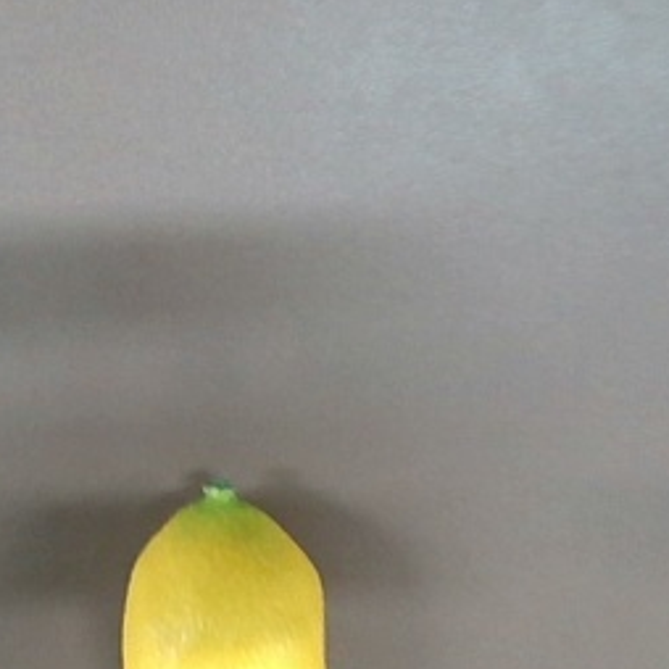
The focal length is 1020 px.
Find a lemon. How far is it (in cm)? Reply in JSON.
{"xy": [222, 641], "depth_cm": 26.7}
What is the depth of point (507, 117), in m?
0.290
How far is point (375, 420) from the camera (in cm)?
31.1
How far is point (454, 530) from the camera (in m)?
0.317
